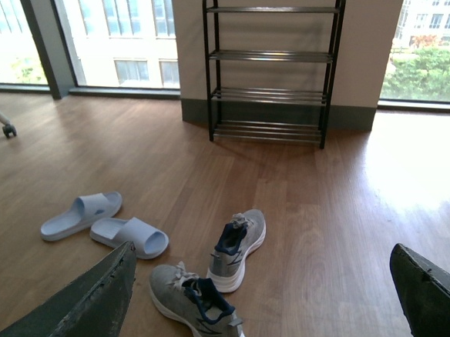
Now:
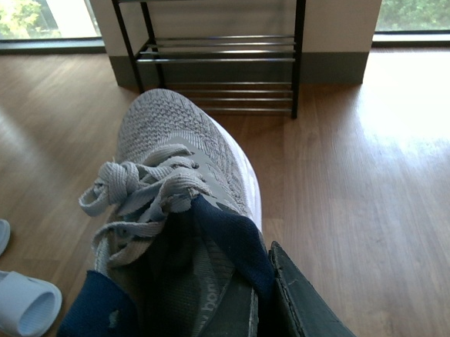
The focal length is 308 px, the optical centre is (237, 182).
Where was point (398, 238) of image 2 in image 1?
hidden
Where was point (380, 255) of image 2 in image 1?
hidden
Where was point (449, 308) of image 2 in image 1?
out of view
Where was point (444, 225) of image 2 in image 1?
out of view
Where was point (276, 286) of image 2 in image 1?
on the gripper
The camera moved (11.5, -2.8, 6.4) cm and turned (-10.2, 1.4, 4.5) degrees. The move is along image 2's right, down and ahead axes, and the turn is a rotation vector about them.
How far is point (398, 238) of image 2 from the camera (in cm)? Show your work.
Match in image 1: hidden, so can't triangulate
Depth ≈ 67.2 cm
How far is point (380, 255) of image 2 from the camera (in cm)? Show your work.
Match in image 1: hidden, so can't triangulate
Depth ≈ 64.4 cm
